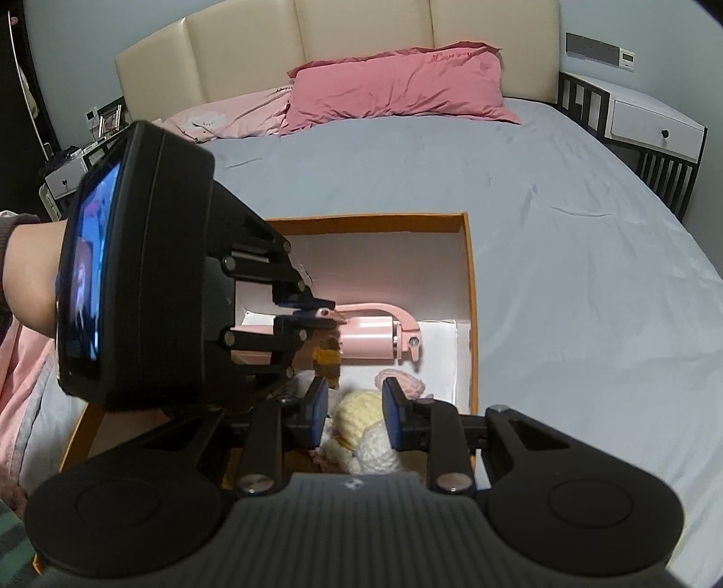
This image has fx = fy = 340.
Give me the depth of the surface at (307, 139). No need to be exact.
Looks like 75 cm.
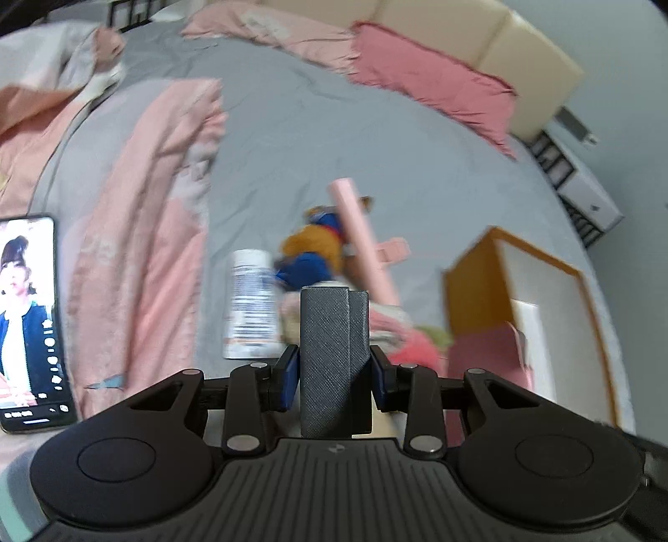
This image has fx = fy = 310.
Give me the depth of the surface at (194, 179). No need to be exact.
Looks like 31 cm.
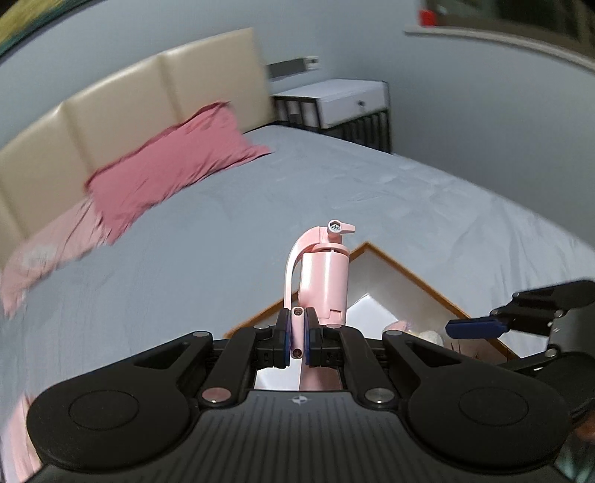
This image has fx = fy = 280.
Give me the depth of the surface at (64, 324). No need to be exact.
Looks like 48 cm.
